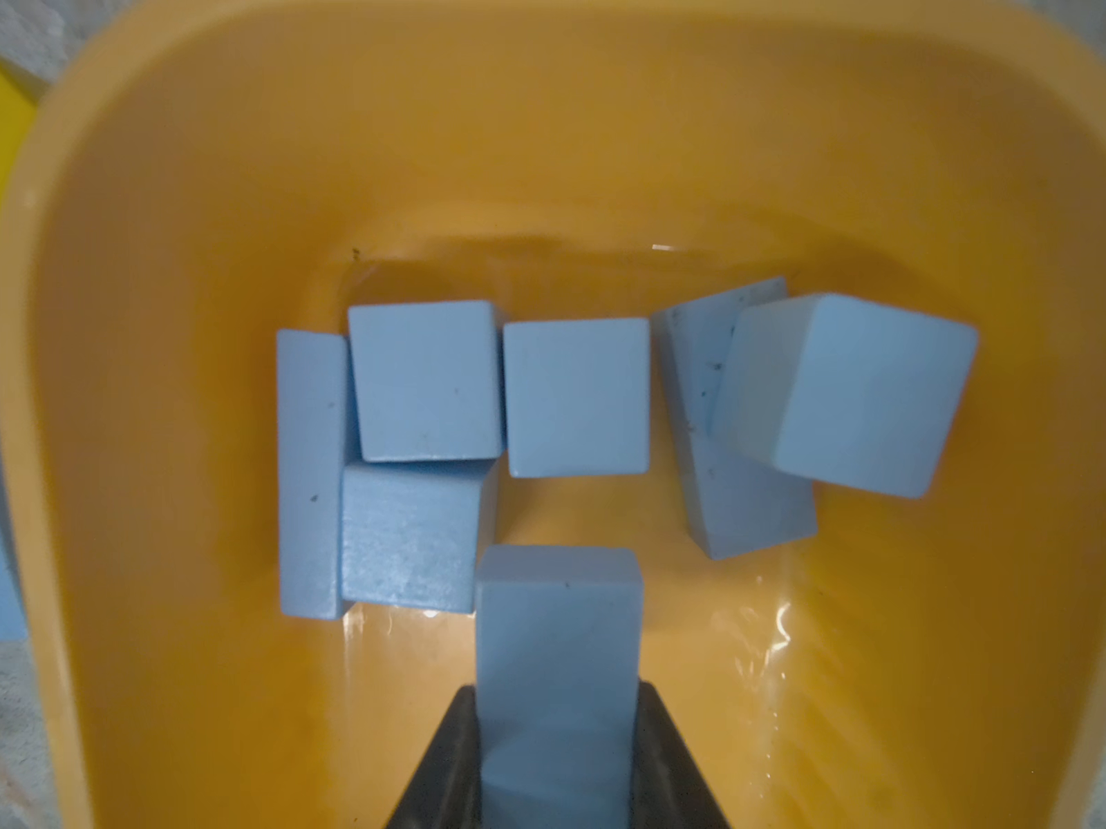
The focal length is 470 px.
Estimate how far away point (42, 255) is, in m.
0.061
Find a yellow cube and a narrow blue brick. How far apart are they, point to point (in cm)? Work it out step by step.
Yellow cube: pixel (7, 93), depth: about 9.0 cm
Narrow blue brick: pixel (574, 364), depth: about 9.5 cm
Gap in the image plane: about 12.0 cm
Depth gap = 9.5 - 9.0 = 0.5 cm
Total distance = sqrt(gap in the image plane^2 + depth gap^2) = sqrt(12.0^2 + 0.5^2) = 12.0 cm
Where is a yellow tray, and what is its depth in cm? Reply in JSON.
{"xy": [278, 159], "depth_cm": 8.0}
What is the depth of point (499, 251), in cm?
12.0
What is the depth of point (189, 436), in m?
0.089
